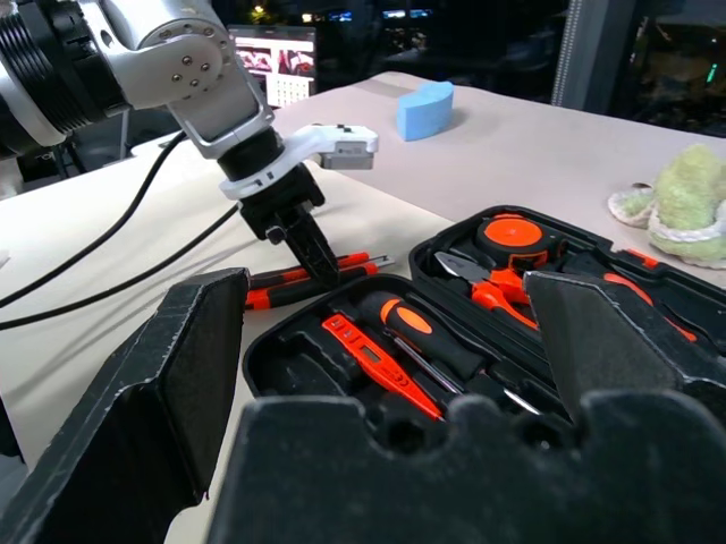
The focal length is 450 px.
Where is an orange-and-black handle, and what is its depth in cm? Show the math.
Pixel: (381, 306)
Opposite edges: (413, 347), (431, 318)
Span in the image = √((431 - 413)² + (347 - 318)²) = 34 px
Actual span ≈ 2.3 cm
Distance from the camera = focal length × actual span / span in the image = 450 × 2.3 / 34 = 30.4 cm
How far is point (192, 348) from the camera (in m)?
0.067
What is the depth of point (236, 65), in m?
0.256
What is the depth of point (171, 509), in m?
0.065
